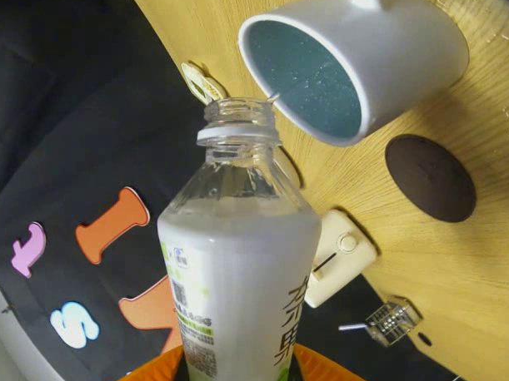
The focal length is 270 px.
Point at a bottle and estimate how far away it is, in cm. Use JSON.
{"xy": [237, 222], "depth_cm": 7.9}
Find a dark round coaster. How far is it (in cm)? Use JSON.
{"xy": [429, 174], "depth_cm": 20.1}
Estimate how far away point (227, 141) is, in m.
0.091
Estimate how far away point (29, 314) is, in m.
0.917
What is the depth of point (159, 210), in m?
0.788
